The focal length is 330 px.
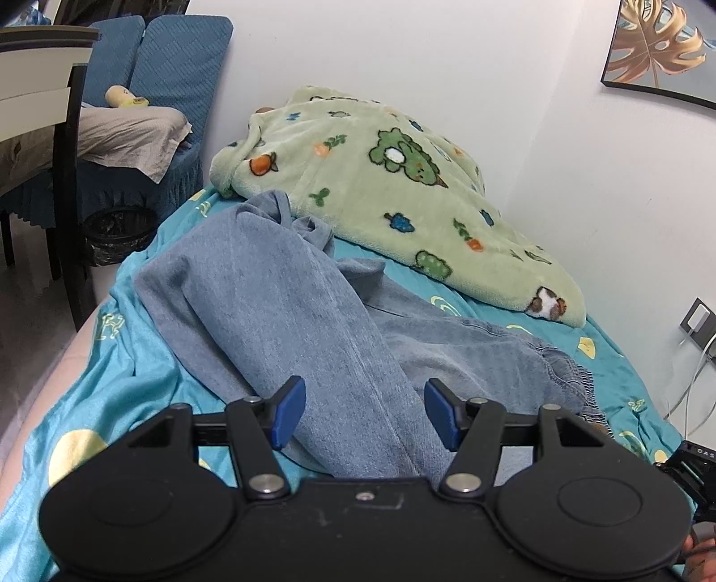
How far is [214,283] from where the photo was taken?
25.0cm

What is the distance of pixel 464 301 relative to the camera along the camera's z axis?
1.888ft

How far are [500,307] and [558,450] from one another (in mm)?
586

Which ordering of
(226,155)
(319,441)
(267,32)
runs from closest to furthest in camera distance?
(319,441)
(226,155)
(267,32)

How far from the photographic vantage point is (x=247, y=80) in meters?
0.901

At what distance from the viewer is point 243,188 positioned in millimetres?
569

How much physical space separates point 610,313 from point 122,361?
1017 mm

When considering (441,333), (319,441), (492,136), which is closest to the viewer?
(319,441)

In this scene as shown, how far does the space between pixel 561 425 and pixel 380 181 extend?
24.03 inches

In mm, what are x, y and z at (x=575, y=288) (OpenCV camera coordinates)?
(493, -46, 672)

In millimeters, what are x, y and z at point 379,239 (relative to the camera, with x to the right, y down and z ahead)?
(24, -121, 584)

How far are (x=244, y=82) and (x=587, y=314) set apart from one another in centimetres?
132.8

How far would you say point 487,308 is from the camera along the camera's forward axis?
599 millimetres

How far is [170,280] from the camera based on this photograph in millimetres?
256

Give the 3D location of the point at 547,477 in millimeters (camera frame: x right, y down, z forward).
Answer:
(38, 36, 56)

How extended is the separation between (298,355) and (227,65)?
3.805ft

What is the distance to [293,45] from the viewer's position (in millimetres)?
852

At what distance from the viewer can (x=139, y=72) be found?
714mm

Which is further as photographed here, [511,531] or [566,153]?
[566,153]

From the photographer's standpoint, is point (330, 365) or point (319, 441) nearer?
point (319, 441)

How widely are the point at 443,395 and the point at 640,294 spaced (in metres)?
0.858

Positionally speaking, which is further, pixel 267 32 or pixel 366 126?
pixel 267 32

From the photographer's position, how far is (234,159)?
549 millimetres
